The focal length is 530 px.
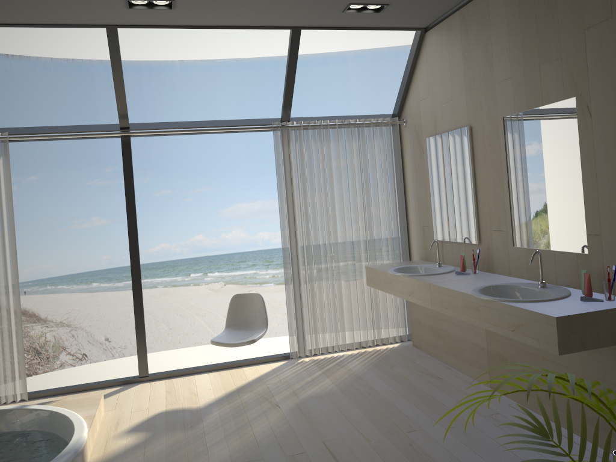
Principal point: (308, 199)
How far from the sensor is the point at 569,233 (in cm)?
304

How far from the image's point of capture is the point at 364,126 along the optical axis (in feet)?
15.9

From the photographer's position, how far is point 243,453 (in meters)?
3.00

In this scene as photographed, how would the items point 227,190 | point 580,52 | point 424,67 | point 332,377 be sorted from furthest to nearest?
point 227,190
point 424,67
point 332,377
point 580,52

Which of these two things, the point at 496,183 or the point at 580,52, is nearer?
the point at 580,52

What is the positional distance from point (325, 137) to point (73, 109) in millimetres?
10976

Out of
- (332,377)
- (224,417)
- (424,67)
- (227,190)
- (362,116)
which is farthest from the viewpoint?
(227,190)

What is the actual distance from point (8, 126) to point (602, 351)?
44.8 feet

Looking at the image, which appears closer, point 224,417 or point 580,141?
point 580,141

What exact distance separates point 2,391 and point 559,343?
12.9ft

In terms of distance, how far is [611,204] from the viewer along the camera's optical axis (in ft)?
8.97

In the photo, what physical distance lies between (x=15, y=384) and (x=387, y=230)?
329 cm

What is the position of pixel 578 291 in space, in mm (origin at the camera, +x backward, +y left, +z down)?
(-2948, -1497, 512)

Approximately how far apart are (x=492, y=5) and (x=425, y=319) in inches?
100

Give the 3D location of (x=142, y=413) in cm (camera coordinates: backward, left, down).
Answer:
(-372, 115, 150)

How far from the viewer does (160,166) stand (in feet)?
47.4

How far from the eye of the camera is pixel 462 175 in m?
4.04

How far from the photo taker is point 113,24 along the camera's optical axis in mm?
3806

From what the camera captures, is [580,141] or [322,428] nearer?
[580,141]

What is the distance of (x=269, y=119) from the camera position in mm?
4790

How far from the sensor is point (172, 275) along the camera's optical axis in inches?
569

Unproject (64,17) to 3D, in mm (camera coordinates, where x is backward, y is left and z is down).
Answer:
(-3588, 1644, -1226)

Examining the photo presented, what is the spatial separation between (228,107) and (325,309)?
10.9 metres
